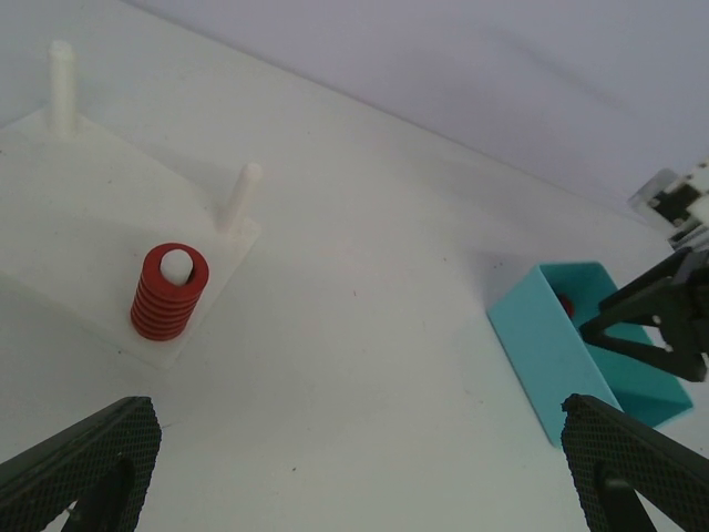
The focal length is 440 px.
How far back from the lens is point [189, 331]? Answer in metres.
0.254 metres
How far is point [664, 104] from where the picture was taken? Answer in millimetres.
533 millimetres
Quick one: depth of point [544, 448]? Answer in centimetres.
34.1 centimetres
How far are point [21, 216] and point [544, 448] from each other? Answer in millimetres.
388 millimetres
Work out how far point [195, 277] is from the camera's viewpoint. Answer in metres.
0.204 metres
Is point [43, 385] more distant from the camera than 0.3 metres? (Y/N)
N
